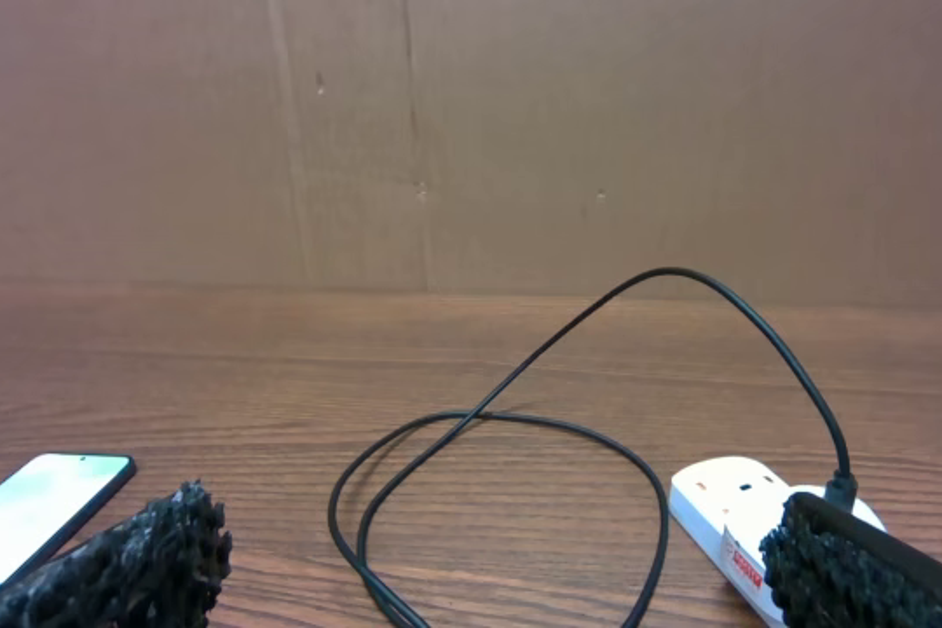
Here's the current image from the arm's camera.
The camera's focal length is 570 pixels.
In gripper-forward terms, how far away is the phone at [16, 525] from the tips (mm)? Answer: 175 mm.
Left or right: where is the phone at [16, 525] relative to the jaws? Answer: Left.
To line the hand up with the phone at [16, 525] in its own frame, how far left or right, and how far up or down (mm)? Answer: 291 mm left, 182 mm down.
